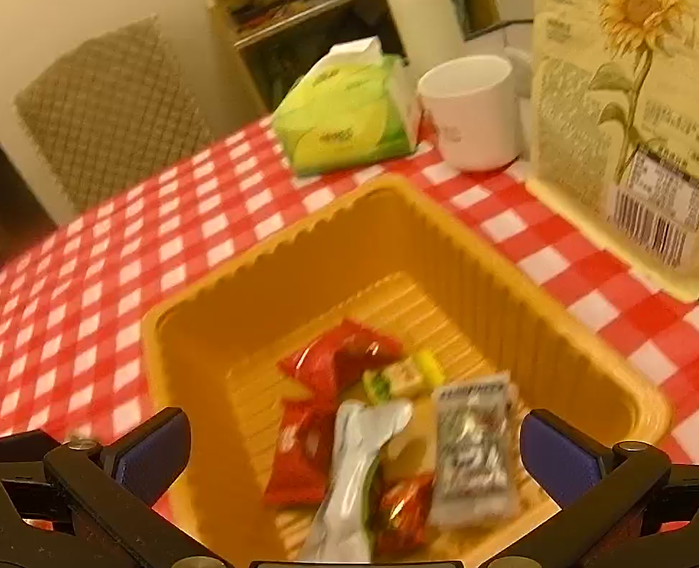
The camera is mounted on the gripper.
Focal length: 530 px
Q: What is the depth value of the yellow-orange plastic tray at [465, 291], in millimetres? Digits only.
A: 322
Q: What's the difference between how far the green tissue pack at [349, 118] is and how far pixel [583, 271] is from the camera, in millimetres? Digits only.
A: 166
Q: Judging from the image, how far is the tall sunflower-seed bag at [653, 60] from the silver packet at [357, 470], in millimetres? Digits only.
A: 290
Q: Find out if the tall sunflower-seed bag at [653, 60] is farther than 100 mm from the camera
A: Yes.
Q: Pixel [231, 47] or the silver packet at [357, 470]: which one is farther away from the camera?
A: pixel [231, 47]
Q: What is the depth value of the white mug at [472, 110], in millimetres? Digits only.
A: 419
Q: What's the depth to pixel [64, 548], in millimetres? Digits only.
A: 55
